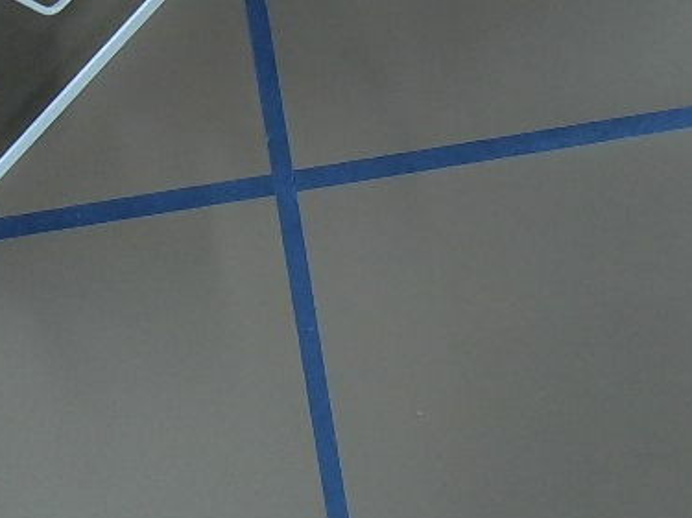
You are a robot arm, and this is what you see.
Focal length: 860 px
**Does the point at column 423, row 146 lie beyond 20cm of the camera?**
Yes

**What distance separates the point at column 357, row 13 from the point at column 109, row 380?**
It comes to 20.3cm.

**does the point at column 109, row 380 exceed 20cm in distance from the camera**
Yes

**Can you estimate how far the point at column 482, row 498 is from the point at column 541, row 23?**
The distance is about 22.1cm.

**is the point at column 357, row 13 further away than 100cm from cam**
No

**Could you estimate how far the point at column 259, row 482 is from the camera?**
39.9cm from the camera.

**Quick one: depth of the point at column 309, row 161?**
Its depth is about 39.3cm.

